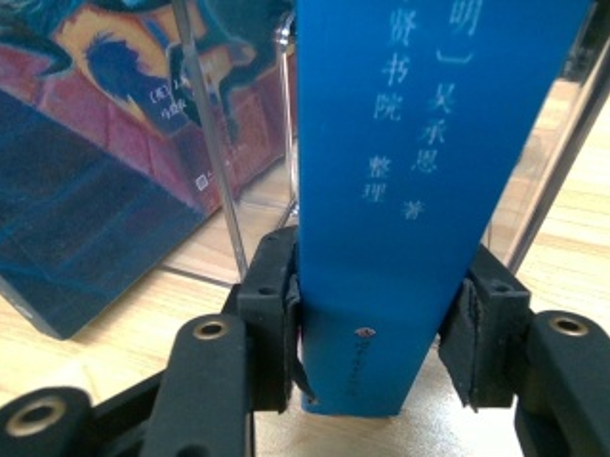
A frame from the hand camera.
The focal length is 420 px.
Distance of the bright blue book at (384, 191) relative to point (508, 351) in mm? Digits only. 40
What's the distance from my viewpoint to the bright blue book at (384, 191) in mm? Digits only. 54
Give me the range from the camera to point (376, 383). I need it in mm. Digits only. 88
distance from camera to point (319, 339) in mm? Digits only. 79
